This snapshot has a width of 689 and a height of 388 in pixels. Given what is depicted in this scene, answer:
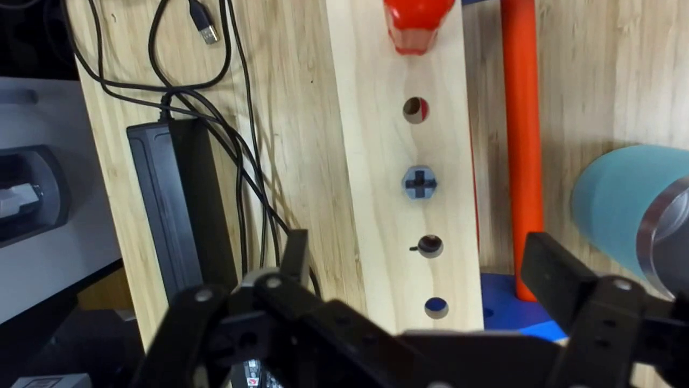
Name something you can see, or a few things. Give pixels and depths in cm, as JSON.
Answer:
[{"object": "grey hexagonal-headed bolt", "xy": [419, 181], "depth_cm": 22.2}, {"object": "pale wooden plank", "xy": [412, 143], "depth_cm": 21.9}]

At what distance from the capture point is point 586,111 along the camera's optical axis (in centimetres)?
31.0

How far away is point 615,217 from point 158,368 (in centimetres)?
27.1

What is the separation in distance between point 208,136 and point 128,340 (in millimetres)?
1449

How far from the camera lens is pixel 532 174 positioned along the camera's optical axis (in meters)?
0.261

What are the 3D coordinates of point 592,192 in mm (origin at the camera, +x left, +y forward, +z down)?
(-178, 284, -3)

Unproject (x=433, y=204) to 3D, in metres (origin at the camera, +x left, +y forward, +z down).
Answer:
(-0.051, 0.225, 0.005)

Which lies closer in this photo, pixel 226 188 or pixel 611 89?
pixel 611 89

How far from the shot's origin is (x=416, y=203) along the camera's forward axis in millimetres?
226

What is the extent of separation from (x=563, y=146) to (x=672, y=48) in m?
0.099

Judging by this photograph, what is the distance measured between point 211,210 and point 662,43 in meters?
0.382

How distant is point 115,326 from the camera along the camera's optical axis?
4.858 feet

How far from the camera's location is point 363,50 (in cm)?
21.3

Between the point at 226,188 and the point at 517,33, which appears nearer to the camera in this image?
the point at 517,33

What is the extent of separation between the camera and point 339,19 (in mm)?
211

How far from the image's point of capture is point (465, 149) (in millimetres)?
215

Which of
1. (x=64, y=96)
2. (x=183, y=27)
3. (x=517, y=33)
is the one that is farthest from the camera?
(x=64, y=96)

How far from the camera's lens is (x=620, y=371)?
7.5cm
